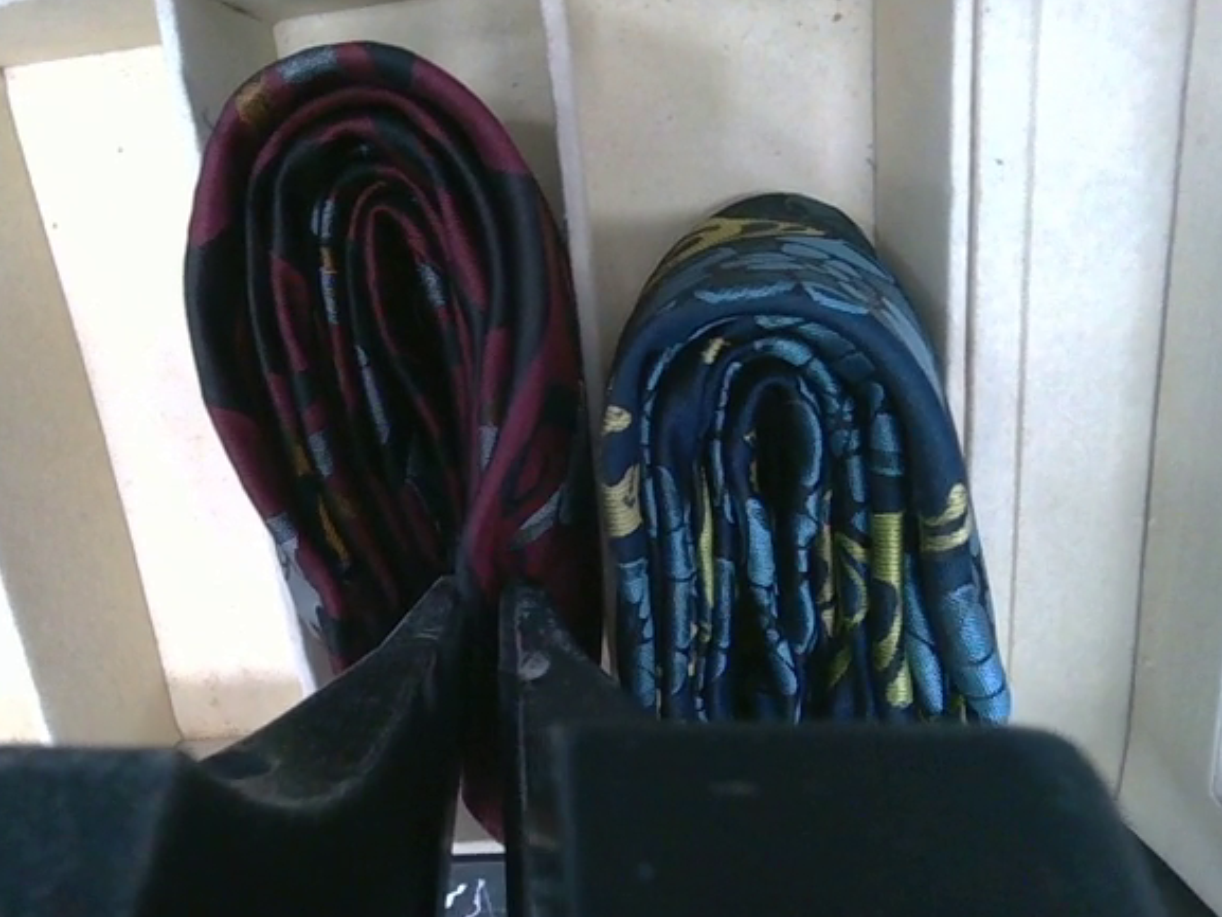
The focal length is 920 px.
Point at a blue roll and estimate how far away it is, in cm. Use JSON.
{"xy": [784, 437], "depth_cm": 14.9}
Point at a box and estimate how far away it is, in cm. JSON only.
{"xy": [1091, 394], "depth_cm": 14.6}
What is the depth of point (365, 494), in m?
0.152
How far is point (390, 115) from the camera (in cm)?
12.4
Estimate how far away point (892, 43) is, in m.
0.158
